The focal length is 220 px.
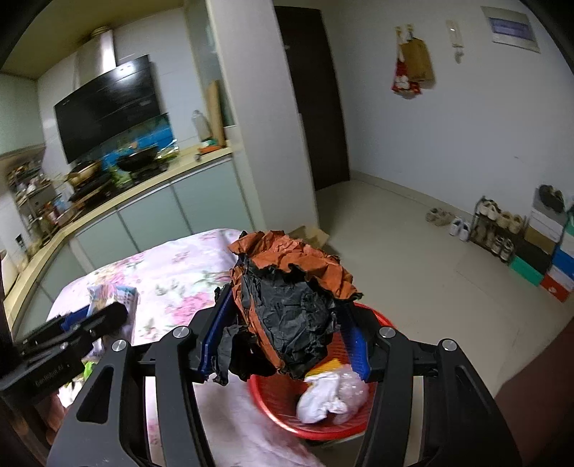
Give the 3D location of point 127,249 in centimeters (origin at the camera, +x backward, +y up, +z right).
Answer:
(-108.1, -7.9, -94.3)

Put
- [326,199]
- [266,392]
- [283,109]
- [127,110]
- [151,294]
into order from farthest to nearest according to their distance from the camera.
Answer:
1. [326,199]
2. [127,110]
3. [283,109]
4. [151,294]
5. [266,392]

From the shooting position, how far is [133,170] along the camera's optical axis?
113.3cm

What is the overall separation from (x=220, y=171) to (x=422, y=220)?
4.926ft

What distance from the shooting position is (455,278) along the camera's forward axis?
0.986 meters

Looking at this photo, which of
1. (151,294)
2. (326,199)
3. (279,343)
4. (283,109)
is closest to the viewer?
(279,343)

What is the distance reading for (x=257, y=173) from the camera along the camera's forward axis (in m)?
1.022

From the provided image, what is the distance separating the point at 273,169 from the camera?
104.9 centimetres

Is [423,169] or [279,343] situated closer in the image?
[279,343]

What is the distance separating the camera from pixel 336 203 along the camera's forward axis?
198.9cm

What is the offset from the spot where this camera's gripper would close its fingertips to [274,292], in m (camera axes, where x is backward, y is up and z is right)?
(0.040, 0.013, -0.005)

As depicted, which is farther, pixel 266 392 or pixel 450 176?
pixel 450 176

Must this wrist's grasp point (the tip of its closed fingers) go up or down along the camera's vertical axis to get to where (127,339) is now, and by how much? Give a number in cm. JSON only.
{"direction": "down", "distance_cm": 4.3}

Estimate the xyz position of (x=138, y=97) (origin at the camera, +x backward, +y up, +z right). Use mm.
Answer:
(-1056, 959, -1020)

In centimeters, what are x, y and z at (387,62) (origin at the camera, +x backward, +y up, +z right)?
(-124.7, 142.3, 84.5)

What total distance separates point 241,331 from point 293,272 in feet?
0.109

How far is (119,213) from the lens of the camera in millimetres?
984

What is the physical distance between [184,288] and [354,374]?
34.6 cm

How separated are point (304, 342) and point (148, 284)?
461 millimetres

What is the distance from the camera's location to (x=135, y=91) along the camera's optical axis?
3.341ft

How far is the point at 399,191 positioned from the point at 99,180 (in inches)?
95.85

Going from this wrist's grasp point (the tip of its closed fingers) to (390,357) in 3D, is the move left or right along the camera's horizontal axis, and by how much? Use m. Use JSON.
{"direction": "right", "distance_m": 0.034}

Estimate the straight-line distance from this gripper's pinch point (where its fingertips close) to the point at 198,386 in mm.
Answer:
207

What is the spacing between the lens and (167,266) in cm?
45.8

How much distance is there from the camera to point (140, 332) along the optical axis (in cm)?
30.4

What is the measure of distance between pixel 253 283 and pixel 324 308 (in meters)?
0.032
